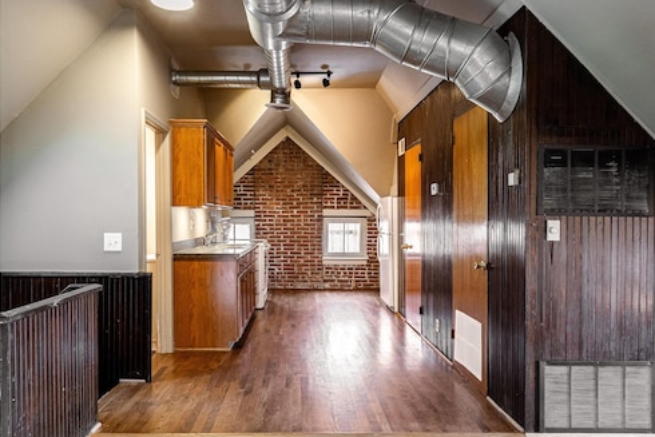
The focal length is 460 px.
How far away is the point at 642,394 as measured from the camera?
107 inches

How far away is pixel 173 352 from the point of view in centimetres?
419

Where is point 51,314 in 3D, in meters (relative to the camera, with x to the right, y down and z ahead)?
(-1.33, 0.46, 2.16)

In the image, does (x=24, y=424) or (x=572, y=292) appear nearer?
(x=24, y=424)

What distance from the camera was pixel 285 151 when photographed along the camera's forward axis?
7.93 m

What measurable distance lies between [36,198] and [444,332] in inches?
137

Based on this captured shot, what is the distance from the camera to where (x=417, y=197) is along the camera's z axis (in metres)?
5.04

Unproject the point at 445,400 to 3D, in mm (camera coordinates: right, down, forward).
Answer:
(799, 1231, 3163)

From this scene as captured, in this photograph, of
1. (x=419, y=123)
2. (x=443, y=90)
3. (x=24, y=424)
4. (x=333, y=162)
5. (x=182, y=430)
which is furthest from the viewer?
(x=333, y=162)

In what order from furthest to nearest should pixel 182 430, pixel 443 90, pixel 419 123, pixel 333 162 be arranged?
pixel 333 162 > pixel 419 123 > pixel 443 90 > pixel 182 430

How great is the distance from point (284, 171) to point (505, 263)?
17.9ft

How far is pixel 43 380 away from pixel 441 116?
11.7ft

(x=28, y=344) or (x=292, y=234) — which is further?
(x=292, y=234)

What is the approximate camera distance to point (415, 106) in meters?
5.13

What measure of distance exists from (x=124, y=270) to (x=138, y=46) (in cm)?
170

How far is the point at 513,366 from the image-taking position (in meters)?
2.83

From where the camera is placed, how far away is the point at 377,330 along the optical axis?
16.9 feet

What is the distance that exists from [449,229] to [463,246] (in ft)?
1.15

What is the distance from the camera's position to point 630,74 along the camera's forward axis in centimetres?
247

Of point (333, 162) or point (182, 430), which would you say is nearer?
point (182, 430)

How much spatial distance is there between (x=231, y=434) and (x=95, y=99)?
2.52 meters

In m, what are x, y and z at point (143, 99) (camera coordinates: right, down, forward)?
(-1.44, -0.93, 3.53)

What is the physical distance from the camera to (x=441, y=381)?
11.6 feet
